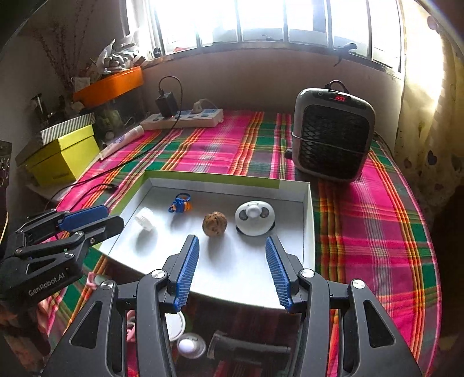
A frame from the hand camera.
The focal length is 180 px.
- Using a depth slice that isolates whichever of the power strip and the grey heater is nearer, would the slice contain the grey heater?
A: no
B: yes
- B: yes
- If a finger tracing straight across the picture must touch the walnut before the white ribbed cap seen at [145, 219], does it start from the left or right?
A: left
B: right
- B: right
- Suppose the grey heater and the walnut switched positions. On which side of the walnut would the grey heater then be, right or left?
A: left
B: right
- A: left
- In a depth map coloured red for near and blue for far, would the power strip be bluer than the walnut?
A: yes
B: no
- A: yes
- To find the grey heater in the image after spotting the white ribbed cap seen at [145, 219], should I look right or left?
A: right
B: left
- A: right
